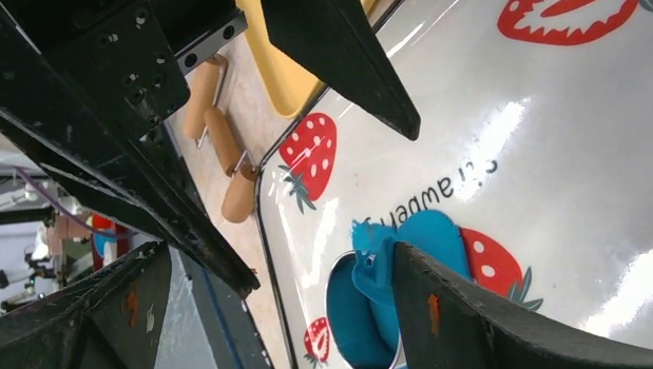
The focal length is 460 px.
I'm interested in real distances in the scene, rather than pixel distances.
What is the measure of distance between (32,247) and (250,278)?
4.205 metres

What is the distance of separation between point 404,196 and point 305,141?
11.7 centimetres

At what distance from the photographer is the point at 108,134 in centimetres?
11.4

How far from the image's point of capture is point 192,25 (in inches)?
6.85

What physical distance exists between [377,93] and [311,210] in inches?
8.40

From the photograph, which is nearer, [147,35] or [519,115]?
[147,35]

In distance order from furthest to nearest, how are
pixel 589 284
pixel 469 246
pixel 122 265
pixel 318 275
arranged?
pixel 318 275 → pixel 469 246 → pixel 589 284 → pixel 122 265

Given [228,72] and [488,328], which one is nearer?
[488,328]

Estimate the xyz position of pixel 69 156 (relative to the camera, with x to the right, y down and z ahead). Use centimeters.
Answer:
(-6.6, -0.7, 11.1)

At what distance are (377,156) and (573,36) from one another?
0.425 feet

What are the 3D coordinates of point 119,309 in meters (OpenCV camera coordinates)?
(-0.048, 0.029, 0.103)

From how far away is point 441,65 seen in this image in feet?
0.821

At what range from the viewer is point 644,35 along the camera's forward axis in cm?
17.3

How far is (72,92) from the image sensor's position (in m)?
0.109

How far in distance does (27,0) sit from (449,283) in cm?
13.9

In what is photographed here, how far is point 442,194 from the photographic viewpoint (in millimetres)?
253

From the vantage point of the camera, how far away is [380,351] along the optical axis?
0.924 ft

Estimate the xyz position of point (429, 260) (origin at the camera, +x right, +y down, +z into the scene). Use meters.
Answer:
(0.027, 0.021, 0.124)

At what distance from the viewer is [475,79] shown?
0.233 meters

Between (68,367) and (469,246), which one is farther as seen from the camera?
(469,246)

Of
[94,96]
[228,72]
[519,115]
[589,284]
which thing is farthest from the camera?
[228,72]

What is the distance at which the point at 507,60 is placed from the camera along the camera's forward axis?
8.58 inches

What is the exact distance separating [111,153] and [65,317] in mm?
48
